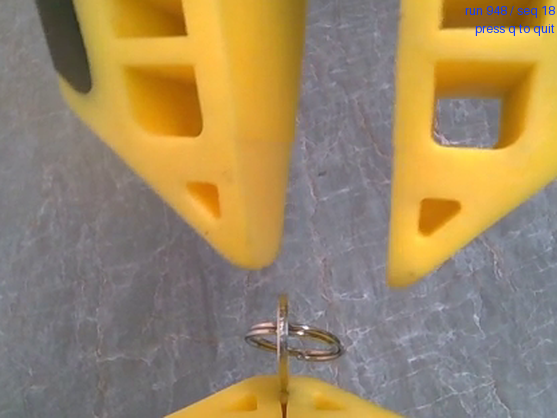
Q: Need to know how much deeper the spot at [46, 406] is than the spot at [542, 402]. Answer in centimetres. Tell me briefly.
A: Approximately 9.6 cm.
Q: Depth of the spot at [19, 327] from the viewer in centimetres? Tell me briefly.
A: 41.5 cm.
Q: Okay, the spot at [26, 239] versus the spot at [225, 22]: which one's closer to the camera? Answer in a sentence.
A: The spot at [225, 22] is in front.
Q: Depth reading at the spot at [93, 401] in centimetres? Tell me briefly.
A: Around 36.6 cm.
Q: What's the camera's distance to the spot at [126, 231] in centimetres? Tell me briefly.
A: 42.2 cm.
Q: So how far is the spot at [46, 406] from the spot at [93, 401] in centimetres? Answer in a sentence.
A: That's roughly 4.0 cm.
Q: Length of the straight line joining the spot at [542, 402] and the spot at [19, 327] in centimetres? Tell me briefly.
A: Around 37.2 cm, point to point.
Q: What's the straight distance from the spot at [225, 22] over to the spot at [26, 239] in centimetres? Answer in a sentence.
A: My estimate is 44.5 cm.
